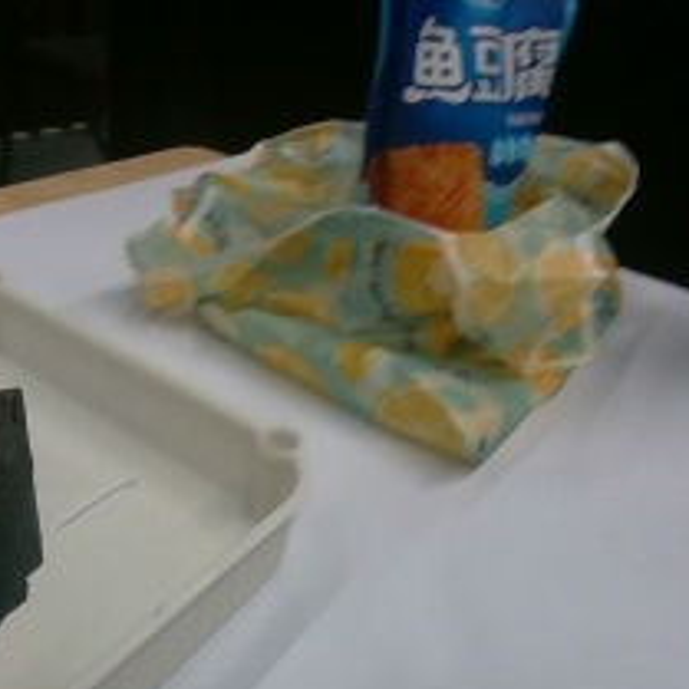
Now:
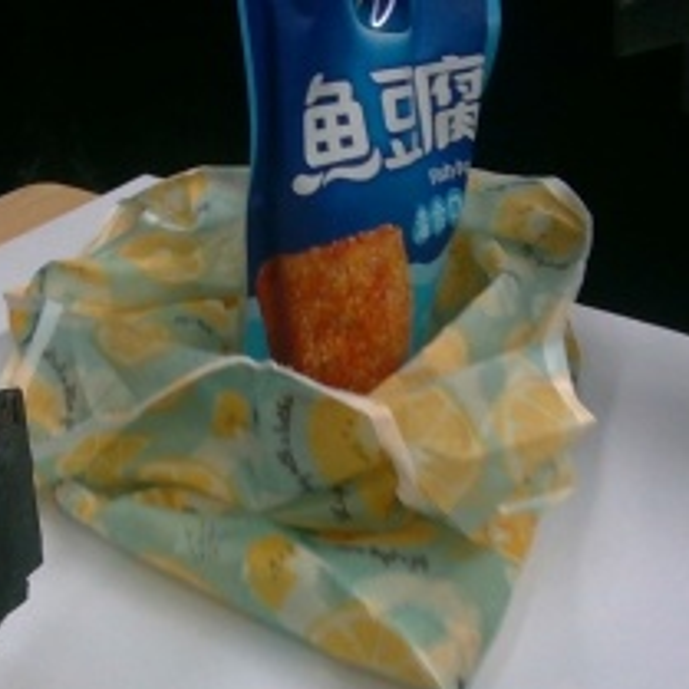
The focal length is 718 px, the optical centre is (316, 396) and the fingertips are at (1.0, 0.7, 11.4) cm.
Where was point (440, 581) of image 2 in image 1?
[477, 385]
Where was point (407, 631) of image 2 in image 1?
[448, 400]
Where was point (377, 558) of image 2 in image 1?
[432, 363]
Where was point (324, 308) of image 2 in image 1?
[415, 198]
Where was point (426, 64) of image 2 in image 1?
[514, 33]
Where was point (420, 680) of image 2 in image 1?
[453, 437]
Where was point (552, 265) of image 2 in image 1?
[601, 211]
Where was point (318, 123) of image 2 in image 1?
[427, 54]
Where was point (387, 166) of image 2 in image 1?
[473, 97]
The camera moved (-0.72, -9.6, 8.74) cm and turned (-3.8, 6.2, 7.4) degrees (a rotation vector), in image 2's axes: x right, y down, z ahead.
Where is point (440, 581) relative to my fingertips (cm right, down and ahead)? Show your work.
Same point in image 1: (477, 385)
Lens distortion: small
With the camera's turn undone = (477, 385) rotated by (3.8, -6.2, -7.4) degrees = (392, 323)
Shift in y = 323 - 581 = -258 px
Pixels from centre = 323 - 396 = -73 px
Depth = (focal length * move down - pixels from centre * move ahead) / shift = (718 * (-9.6) - (-73) * 8.74) / (-258) = (-6892.8 - (-638.02)) / (-258) = -6254.78 / (-258) = 24.2 cm
Right of the camera = (x - centre x) * depth / focal length = (440 - 316) * 24.2 / 718 = 4.2 cm
Down from the camera = (y - centre y) * depth / focal length = (581 - 396) * 24.2 / 718 = 6.2 cm
Offset = (right, down, depth) - fingertips = (4.2, 6.2, 24.2) - (1.0, 0.7, 11.4) = (3.2, 5.5, 12.8) cm
Between the fingers? no
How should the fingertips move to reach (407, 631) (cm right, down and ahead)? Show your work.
Same point in image 1: (448, 400)
Lens distortion: small
With the camera's turn undone = (448, 400) rotated by (3.8, -6.2, -7.4) degrees = (366, 341)
Shift in y = 341 - 631 = -290 px
Pixels from centre = 341 - 396 = -55 px
Depth = (focal length * move down - pixels from centre * move ahead) / shift = (718 * (-9.6) - (-55) * 8.74) / (-290) = (-6892.8 - (-480.7)) / (-290) = -6412.1 / (-290) = 22.1 cm
Right of the camera = (x - centre x) * depth / focal length = (407 - 316) * 22.1 / 718 = 2.8 cm
Down from the camera = (y - centre y) * depth / focal length = (631 - 396) * 22.1 / 718 = 7.2 cm
Offset = (right, down, depth) - fingertips = (2.8, 7.2, 22.1) - (1.0, 0.7, 11.4) = (1.8, 6.5, 10.7) cm
Between the fingers? no
